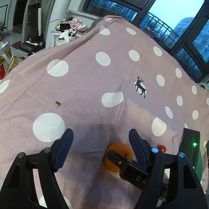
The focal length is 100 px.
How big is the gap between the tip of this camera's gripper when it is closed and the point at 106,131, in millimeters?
72

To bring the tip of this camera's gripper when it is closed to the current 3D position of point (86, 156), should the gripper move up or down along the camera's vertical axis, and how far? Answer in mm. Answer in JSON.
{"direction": "down", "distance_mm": 55}

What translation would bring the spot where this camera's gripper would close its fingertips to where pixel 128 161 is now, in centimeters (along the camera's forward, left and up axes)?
(-0.9, -3.8, -4.7)

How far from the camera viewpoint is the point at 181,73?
483 millimetres

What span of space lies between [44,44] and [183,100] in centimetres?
150.7

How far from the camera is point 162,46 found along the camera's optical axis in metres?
0.919

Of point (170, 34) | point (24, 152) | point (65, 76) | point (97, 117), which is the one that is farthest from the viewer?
point (170, 34)

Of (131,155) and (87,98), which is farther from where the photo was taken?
(87,98)

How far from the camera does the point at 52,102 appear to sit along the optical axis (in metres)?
0.207

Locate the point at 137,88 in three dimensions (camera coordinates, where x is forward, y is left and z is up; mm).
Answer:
(381, -133, 64)

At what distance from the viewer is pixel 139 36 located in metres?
0.453

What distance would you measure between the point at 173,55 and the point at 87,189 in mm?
1387

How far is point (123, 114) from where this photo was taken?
0.251 meters

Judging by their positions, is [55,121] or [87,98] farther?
[87,98]

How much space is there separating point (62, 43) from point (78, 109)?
1.475 feet

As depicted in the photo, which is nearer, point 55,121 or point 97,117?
point 55,121

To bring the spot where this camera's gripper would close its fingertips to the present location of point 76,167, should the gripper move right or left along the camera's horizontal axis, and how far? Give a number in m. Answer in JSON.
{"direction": "left", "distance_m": 0.043}

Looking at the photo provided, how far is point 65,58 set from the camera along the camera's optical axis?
11.01 inches

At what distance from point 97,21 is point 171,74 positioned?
542 millimetres

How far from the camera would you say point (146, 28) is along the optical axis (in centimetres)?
83.1

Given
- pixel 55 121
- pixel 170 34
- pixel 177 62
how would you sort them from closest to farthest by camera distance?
pixel 55 121
pixel 177 62
pixel 170 34

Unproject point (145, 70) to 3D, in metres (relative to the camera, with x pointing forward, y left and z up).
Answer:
(0.447, -0.206, 0.170)

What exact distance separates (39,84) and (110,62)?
27.8 centimetres

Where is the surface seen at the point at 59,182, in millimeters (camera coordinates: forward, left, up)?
(113, 73, -130)

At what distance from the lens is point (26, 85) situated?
19.0 centimetres

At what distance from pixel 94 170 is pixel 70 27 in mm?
684

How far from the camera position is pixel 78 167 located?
140 mm
